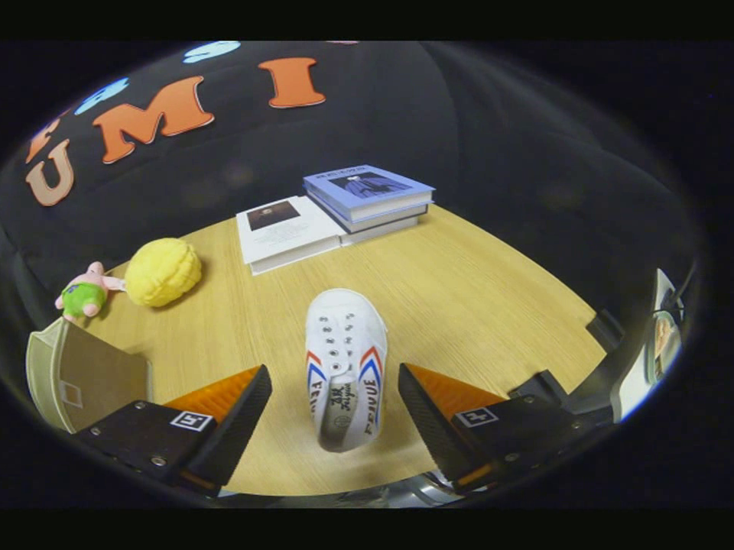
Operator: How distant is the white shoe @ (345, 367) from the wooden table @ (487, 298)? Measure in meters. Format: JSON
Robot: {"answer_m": 0.233}
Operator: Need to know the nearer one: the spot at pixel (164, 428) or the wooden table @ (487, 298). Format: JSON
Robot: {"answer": "spot at pixel (164, 428)"}
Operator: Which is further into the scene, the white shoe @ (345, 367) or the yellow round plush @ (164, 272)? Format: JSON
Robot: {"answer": "yellow round plush"}
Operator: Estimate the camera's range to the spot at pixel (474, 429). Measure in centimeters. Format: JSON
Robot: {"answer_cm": 6.7}
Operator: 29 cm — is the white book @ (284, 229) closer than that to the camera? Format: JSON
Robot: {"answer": false}
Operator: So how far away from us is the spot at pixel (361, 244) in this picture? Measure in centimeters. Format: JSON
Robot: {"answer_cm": 42.4}
